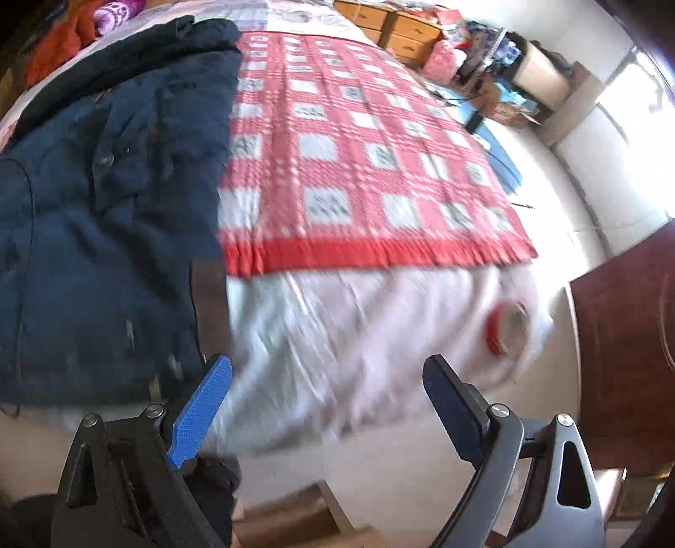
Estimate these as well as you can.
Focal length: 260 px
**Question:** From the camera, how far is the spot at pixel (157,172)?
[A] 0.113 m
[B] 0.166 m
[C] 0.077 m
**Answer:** B

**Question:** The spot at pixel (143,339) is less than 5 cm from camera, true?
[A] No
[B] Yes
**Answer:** A

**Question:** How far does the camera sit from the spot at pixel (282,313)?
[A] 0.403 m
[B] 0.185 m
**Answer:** B

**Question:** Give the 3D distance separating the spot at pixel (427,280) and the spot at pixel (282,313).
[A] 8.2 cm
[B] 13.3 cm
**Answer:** B

